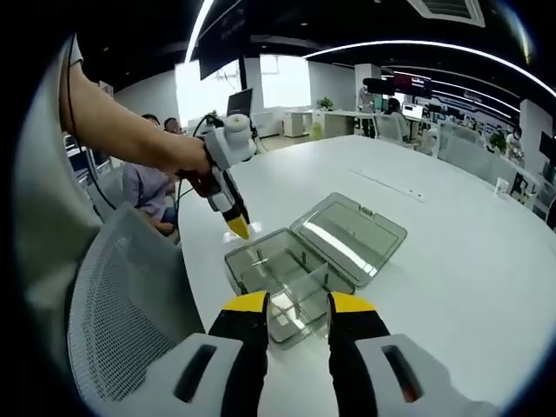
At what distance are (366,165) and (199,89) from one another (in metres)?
3.997

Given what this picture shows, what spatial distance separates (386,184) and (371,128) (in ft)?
13.026

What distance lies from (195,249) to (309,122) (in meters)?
4.690

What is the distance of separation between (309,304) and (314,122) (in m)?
4.239

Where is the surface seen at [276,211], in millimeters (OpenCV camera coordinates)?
(-38, 1, 443)

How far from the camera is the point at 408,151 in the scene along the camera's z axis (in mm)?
879

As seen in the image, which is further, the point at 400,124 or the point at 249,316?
the point at 400,124

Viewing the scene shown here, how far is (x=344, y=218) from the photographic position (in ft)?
1.009

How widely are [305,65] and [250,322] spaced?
5.837 m

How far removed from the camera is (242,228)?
29.5 centimetres

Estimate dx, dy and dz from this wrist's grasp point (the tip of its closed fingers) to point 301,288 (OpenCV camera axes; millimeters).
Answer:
(1, 51, 106)

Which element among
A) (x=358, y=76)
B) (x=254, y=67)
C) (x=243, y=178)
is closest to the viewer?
(x=243, y=178)

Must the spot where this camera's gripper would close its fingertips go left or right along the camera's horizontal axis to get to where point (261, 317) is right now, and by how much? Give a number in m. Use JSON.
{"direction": "left", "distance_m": 0.026}

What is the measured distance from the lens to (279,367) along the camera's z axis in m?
0.159

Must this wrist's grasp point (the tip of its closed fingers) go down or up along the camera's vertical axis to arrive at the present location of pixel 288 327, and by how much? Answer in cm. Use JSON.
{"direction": "down", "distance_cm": 9.8}

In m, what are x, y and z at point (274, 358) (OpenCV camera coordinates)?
(-0.023, 0.181, 0.170)

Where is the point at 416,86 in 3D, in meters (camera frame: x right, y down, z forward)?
(1.851, -1.862, 1.776)

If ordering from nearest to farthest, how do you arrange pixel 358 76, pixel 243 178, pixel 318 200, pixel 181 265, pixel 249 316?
pixel 249 316
pixel 181 265
pixel 318 200
pixel 243 178
pixel 358 76

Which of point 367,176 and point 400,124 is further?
point 400,124

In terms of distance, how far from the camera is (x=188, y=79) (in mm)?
2655

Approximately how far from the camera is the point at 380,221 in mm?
272

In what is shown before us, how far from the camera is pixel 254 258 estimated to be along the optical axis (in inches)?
11.77

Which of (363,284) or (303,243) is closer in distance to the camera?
(363,284)

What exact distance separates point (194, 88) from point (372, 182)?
13.537 ft

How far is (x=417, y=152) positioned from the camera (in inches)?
34.34

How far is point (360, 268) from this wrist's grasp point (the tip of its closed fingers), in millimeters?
136

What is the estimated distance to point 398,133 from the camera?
5.624 feet
